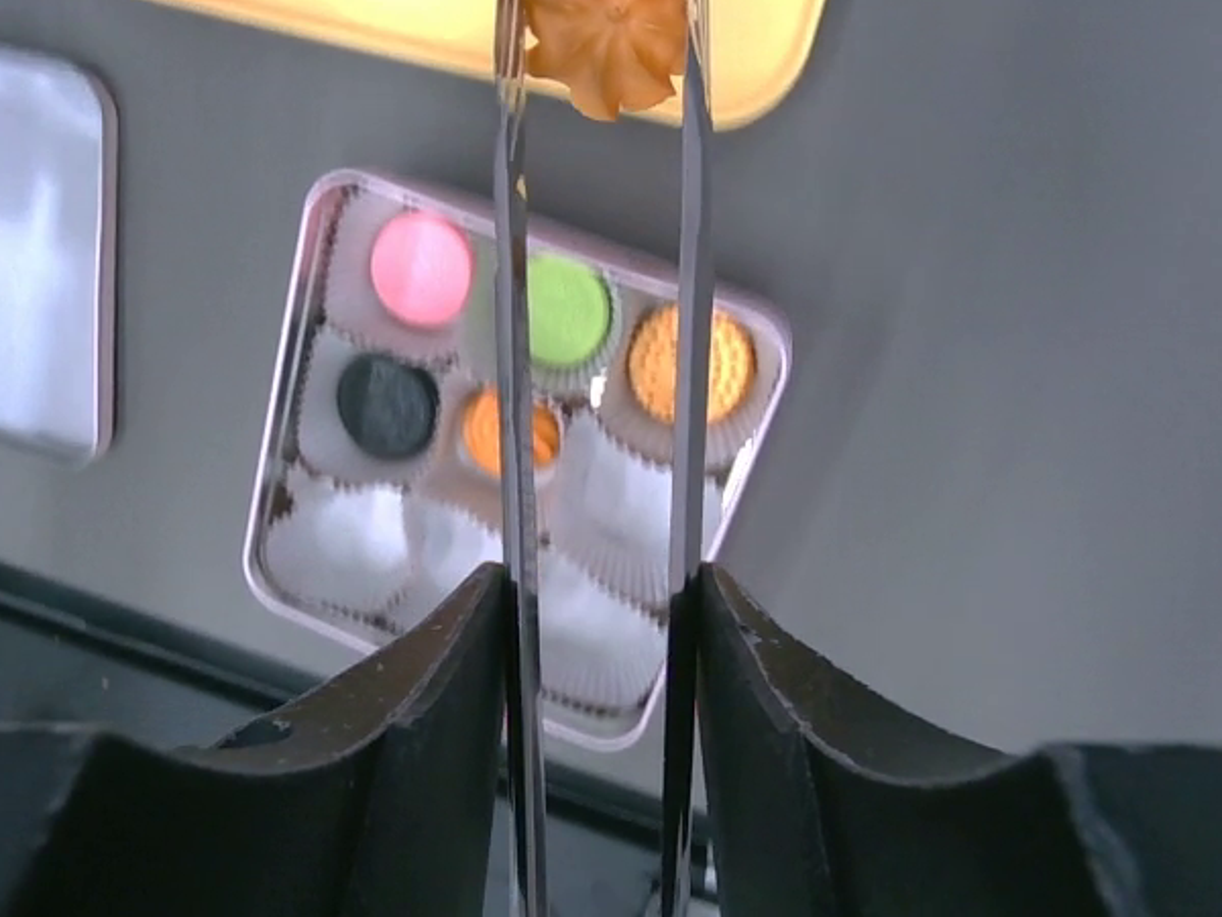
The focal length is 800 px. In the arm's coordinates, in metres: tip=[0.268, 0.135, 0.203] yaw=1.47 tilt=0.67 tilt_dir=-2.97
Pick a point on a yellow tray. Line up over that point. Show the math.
Yellow tray: pixel (422, 19)
Going straight down, the gripper lands at: (699, 420)
Error right in the image ≈ -0.115 m
Error up in the image ≈ 0.153 m
Image right, in the arm's axes = (cos(yaw), sin(yaw)) = (cos(1.47), sin(1.47)) = (0.101, 0.995)
Image up, in the arm's axes = (-sin(yaw), cos(yaw)) = (-0.995, 0.101)
Move = error right * image right + error up * image up = -0.115 * (0.101, 0.995) + 0.153 * (-0.995, 0.101) = (-0.164, -0.099) m
Target = tip + move = (0.268, 0.135) + (-0.164, -0.099) = (0.104, 0.036) m
Distance to move = sqrt((-0.164)^2 + (-0.099)^2) = 0.192 m
Already lined up (within 0.02 m)? 0.192 >= 0.02, so no
